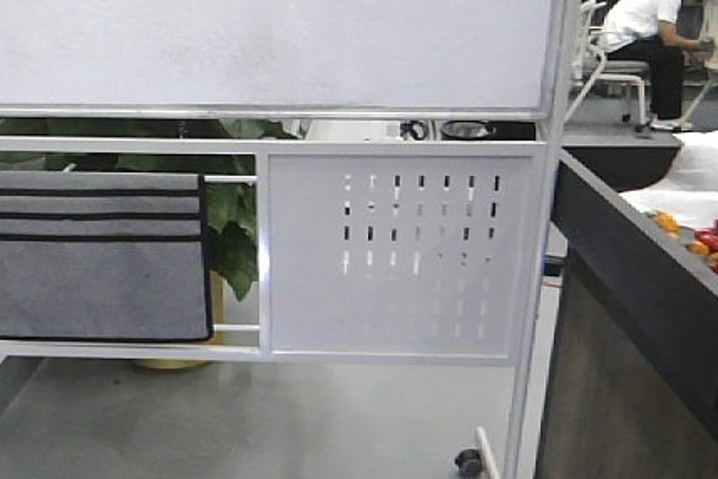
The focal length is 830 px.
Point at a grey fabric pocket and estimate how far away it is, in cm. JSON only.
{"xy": [87, 253], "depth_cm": 137.3}
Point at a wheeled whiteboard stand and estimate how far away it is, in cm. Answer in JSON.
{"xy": [161, 56], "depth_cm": 124.0}
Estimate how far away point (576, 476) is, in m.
1.324
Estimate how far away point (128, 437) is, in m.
1.983
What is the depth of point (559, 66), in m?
1.211
